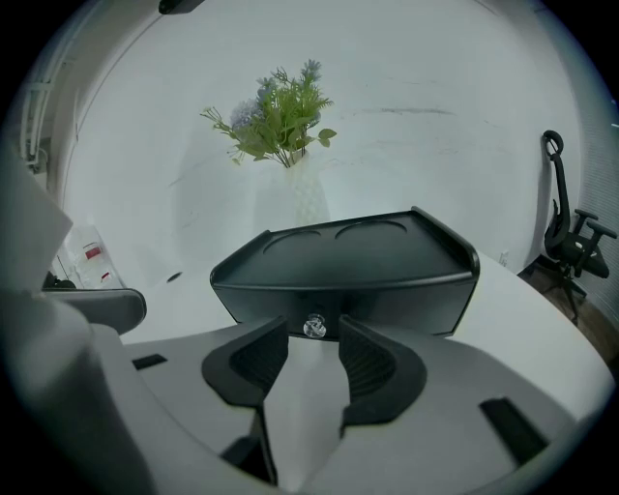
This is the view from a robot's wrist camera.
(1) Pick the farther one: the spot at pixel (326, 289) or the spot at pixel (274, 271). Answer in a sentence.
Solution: The spot at pixel (274, 271) lies farther out.
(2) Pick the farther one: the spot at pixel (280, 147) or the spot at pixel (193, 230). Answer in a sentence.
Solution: The spot at pixel (193, 230) lies farther out.
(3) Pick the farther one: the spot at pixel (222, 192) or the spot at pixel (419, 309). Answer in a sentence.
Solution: The spot at pixel (222, 192) lies farther out.
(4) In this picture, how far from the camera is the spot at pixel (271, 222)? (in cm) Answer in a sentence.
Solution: It's 39.9 cm away.
